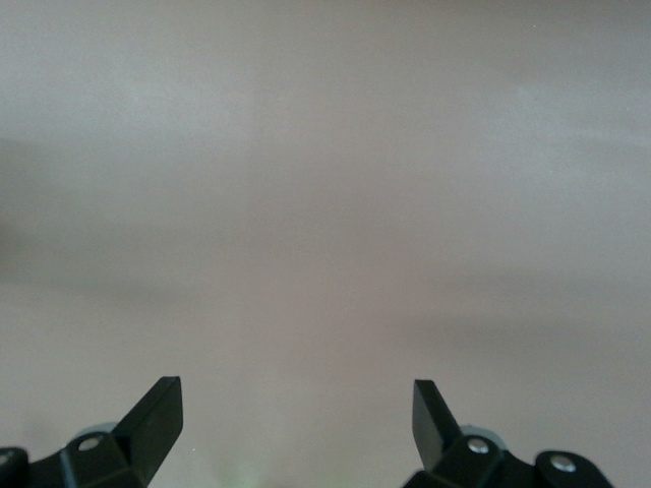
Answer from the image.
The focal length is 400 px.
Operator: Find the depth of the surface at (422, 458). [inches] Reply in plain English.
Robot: Roughly 5.3 in.
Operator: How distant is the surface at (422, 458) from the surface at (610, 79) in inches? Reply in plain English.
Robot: Around 23.7 in.
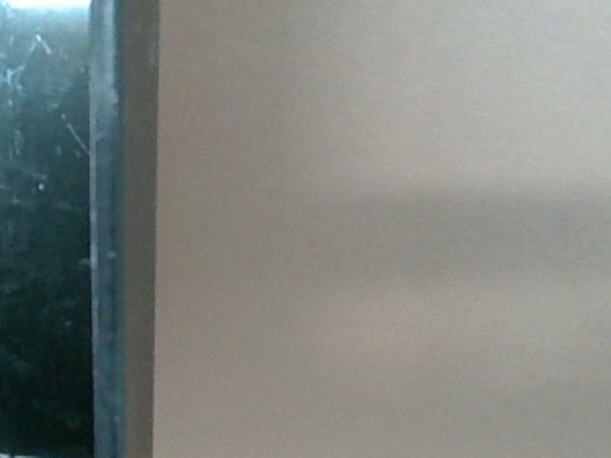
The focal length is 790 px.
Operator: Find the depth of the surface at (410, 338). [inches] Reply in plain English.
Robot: Roughly 11.3 in.
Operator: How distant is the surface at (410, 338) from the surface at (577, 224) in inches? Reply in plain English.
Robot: Around 2.7 in.
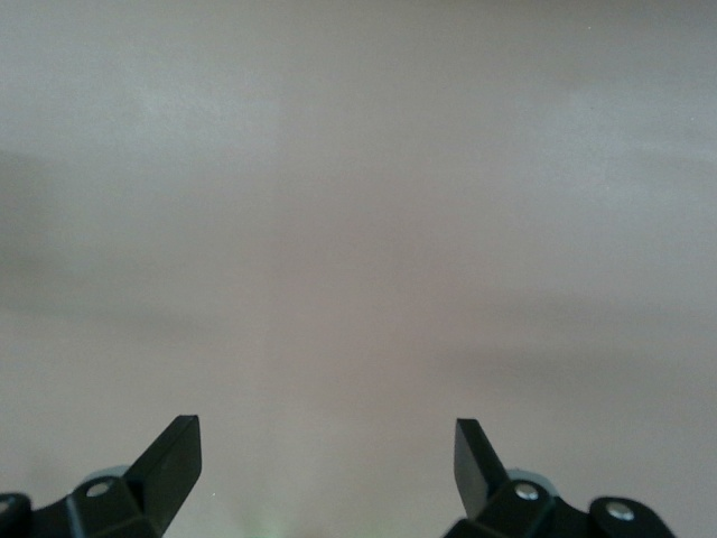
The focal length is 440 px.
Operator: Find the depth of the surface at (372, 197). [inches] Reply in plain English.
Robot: Roughly 22.2 in.
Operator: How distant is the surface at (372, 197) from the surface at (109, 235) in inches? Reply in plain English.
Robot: Around 14.2 in.
